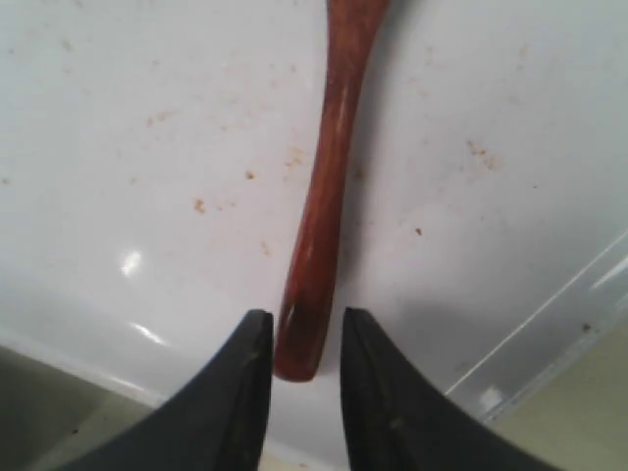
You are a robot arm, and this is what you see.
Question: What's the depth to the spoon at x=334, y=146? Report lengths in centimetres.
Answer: About 12.0cm from the camera.

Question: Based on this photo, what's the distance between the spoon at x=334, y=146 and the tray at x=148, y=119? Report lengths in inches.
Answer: Somewhere around 1.8in.

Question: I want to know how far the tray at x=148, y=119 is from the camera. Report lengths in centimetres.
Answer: Close to 11.8cm.

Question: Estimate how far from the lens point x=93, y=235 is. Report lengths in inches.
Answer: Its depth is about 5.2in.

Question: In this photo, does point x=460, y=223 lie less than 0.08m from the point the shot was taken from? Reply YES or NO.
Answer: NO

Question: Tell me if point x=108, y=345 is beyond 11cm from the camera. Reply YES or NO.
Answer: YES

